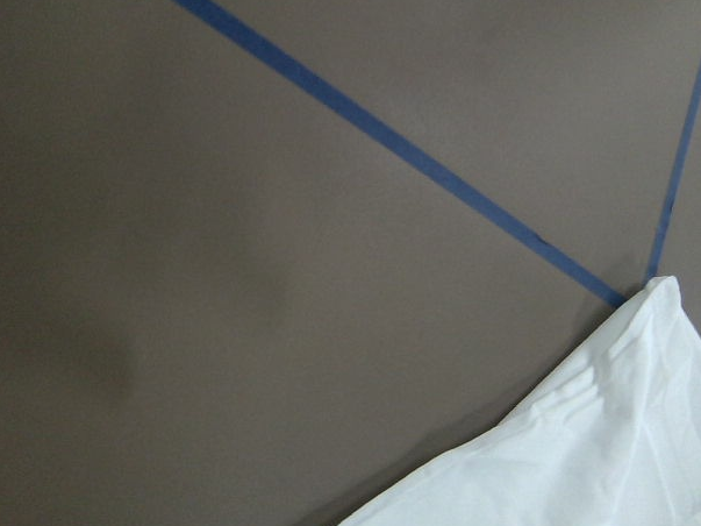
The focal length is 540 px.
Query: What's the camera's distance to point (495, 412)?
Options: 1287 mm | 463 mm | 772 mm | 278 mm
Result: 278 mm
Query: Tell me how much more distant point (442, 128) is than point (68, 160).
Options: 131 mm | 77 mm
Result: 77 mm
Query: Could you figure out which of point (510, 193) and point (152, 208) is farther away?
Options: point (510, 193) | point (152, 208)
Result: point (510, 193)
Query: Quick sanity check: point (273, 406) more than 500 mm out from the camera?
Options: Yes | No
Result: No
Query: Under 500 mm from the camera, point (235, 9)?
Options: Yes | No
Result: Yes
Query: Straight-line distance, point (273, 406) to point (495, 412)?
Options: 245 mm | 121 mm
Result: 121 mm
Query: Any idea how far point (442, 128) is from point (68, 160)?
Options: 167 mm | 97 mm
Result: 167 mm
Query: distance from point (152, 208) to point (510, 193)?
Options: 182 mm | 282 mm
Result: 182 mm
